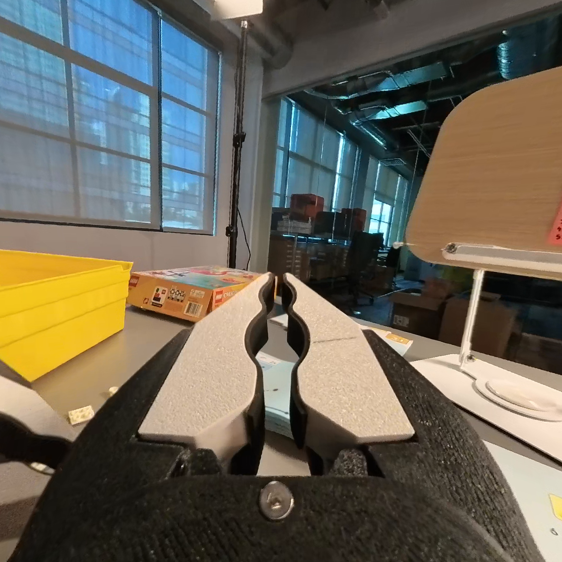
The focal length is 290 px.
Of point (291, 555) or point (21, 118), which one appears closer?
point (291, 555)

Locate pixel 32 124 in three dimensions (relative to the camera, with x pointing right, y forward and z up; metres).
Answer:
(-1.968, 2.349, 1.225)

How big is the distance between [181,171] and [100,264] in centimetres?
331.5

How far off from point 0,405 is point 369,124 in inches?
224.32

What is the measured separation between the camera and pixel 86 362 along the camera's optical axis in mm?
323

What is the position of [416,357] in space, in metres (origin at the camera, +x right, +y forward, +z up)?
(0.208, 0.436, -0.119)

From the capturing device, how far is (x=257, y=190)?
383.4 centimetres

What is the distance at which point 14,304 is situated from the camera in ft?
0.789

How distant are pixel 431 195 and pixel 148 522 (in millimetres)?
456

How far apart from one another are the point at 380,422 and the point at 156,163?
11.815 feet

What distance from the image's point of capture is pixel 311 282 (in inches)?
178.52

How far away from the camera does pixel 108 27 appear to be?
266.8 centimetres

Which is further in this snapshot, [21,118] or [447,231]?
[21,118]

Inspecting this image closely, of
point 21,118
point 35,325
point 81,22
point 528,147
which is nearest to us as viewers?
point 35,325

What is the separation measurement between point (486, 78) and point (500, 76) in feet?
0.467

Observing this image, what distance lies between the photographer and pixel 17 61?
2.249m

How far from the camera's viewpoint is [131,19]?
9.152 ft

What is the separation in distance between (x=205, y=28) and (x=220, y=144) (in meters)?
1.091

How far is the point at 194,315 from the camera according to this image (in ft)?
1.546

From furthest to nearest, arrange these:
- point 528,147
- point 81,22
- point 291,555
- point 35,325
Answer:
point 81,22
point 528,147
point 35,325
point 291,555

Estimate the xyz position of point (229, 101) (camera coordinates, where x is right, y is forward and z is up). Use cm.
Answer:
(-63.1, 363.5, 214.3)

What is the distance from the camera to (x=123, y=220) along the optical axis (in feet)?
9.682
